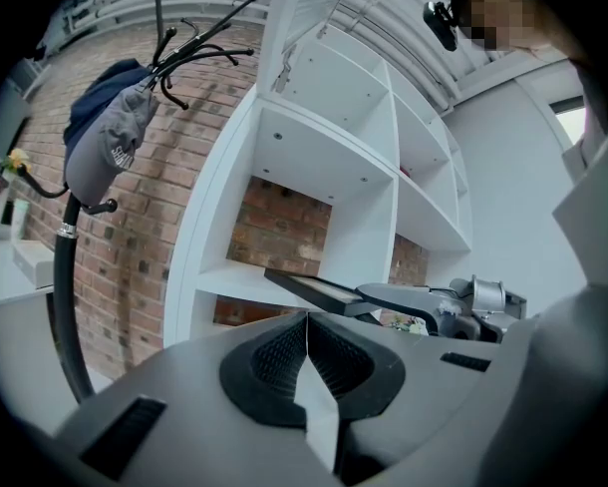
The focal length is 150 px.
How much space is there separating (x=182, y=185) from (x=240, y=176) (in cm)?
33.1

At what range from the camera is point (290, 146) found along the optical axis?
0.25 meters

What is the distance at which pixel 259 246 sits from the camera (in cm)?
47.6

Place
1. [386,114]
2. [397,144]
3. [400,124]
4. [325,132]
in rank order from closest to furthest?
[325,132], [397,144], [386,114], [400,124]

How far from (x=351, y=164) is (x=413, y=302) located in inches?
9.95

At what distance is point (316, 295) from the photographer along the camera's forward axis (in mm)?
151

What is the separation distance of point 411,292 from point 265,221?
44.6 centimetres

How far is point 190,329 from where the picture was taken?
137 mm

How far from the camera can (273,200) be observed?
1.624ft

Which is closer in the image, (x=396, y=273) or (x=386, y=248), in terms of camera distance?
(x=386, y=248)

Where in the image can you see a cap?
[110, 138]

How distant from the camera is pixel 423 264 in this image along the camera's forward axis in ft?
2.75

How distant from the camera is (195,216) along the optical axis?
139mm

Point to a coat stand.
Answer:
(65, 288)

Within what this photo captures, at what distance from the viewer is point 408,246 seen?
2.526ft

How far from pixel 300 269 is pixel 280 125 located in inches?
16.92

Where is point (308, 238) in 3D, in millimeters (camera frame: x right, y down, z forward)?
(16, -20, 540)

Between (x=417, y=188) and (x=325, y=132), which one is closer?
(x=325, y=132)

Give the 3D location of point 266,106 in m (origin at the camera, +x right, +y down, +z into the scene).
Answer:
(-0.055, -0.202, 0.172)
